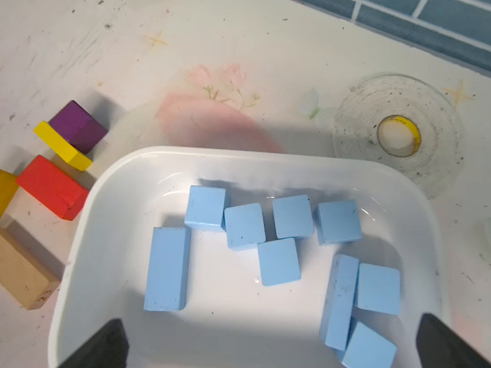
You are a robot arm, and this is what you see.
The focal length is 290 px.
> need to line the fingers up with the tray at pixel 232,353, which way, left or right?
Left.
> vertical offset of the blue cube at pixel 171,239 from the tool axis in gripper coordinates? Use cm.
Down: 7.6 centimetres.
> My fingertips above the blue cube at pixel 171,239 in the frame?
No.
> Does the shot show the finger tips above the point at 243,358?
Yes.
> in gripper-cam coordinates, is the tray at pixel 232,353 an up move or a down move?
Down.
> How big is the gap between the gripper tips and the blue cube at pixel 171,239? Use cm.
16.9 centimetres.
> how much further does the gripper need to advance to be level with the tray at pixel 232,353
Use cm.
8.1 centimetres.
